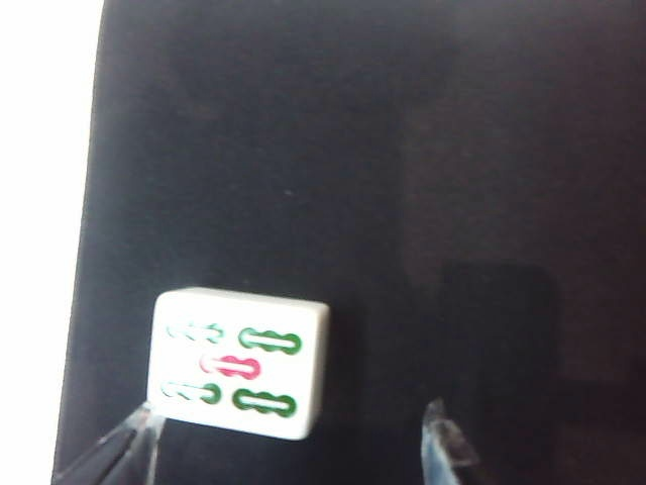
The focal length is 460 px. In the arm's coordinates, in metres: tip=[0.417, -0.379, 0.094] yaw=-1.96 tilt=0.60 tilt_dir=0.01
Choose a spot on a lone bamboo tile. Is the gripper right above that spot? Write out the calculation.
Lone bamboo tile: pixel (240, 363)
Where the gripper would land: (326, 388)
Error right in the image ≈ -0.021 m
Error up in the image ≈ 0.007 m
Image right, in the arm's axes = (cos(yaw), sin(yaw)) = (cos(-1.96), sin(-1.96)) = (-0.379, -0.925)
Image up, in the arm's axes = (-sin(yaw), cos(yaw)) = (0.925, -0.379)
Move = error right · image right + error up · image up = -0.021 · (-0.379, -0.925) + 0.007 · (0.925, -0.379) = (0.014, 0.017) m
Goal = tip + move = (0.417, -0.379) + (0.014, 0.017) = (0.431, -0.362) m
Distance to move = √(0.014² + 0.017²) = 0.022 m
Lined up (within 0.02 m)? 0.022 ≥ 0.02, so no
